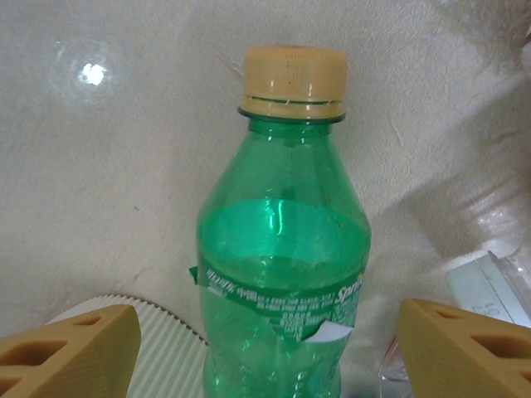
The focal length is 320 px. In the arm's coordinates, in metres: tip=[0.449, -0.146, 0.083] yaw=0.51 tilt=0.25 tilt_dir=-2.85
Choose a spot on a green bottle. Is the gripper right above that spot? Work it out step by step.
Green bottle: pixel (282, 274)
Spot straight below the gripper: (265, 312)
Error right in the picture: about 0.005 m
Error up in the picture: about 0.013 m
Picture right, in the arm's axes = (cos(yaw), sin(yaw)) = (cos(0.51), sin(0.51)) = (0.873, 0.488)
Picture up, in the arm's axes = (-sin(yaw), cos(yaw)) = (-0.488, 0.873)
Move = error right * picture right + error up * picture up = 0.005 * (0.873, 0.488) + 0.013 * (-0.488, 0.873) = (-0.002, 0.014) m
Goal = tip + move = (0.449, -0.146) + (-0.002, 0.014) = (0.447, -0.132) m
Distance to move = sqrt((-0.002)^2 + 0.014^2) = 0.014 m
Lined up (within 0.02 m)? 0.014 < 0.02, so yes
